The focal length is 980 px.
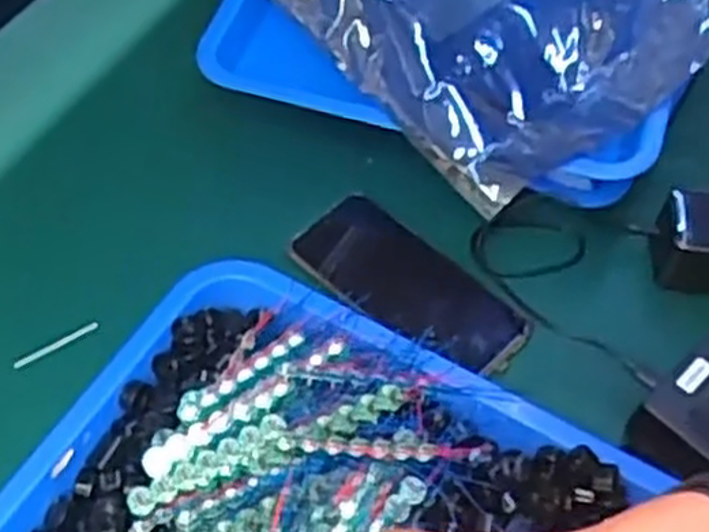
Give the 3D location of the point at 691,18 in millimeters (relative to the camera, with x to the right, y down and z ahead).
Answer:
(229, -168, 687)

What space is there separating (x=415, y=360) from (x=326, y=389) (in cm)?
6.9

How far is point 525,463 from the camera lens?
593 mm

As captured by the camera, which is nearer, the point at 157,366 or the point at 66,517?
the point at 66,517

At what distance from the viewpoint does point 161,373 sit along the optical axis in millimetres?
608

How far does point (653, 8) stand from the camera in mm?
697

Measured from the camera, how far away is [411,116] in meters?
0.658

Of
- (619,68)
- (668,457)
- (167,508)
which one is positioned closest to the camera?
(167,508)

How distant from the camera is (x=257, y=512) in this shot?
1.755 ft

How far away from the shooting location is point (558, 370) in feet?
2.139

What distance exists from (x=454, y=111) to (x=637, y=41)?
147 millimetres

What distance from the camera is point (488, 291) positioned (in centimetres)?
67.5

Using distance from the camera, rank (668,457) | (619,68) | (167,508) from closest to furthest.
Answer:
1. (167,508)
2. (668,457)
3. (619,68)

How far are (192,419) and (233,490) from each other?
50 millimetres

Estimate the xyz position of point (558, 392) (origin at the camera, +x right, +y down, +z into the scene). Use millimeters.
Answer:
(134, 84, 658)

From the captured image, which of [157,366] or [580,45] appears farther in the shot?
[580,45]

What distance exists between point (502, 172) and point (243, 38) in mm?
213

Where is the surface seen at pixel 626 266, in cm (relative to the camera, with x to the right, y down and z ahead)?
(19.4, 0.1, 71.9)

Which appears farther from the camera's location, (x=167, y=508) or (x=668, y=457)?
(x=668, y=457)

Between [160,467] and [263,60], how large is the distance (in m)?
0.304

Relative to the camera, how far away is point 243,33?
708mm

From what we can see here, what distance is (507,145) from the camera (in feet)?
2.152

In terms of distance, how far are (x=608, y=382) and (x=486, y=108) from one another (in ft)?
0.653
